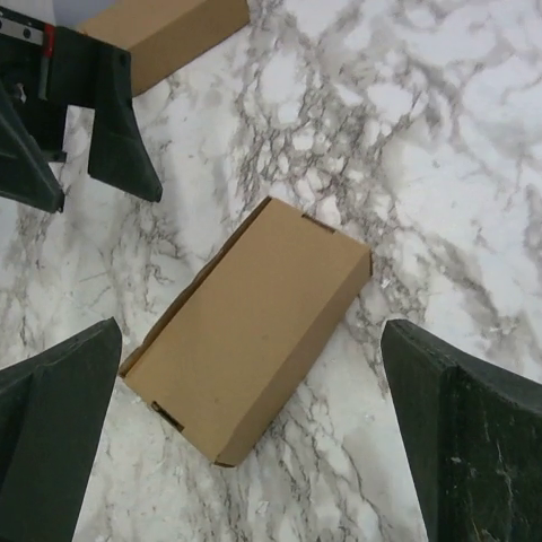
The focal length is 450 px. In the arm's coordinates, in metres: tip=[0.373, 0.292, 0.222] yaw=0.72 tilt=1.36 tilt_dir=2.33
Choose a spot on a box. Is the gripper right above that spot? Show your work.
Box: pixel (242, 335)
Spot straight below the gripper: (307, 421)
Gap right in the picture ≈ -0.038 m
Gap up in the picture ≈ 0.051 m
Picture right, in the arm's axes = (cos(yaw), sin(yaw)) = (cos(0.72), sin(0.72)) = (0.752, 0.659)
Picture up, in the arm's axes = (-sin(yaw), cos(yaw)) = (-0.659, 0.752)
Move = gap right × picture right + gap up × picture up = -0.038 × (0.752, 0.659) + 0.051 × (-0.659, 0.752) = (-0.062, 0.013) m
New position = tip + move = (0.373, 0.292) + (-0.062, 0.013) = (0.311, 0.305) m
Distance to move = √((-0.062)² + 0.013²) = 0.063 m
Lined up (within 0.02 m)? 0.063 ≥ 0.02, so no
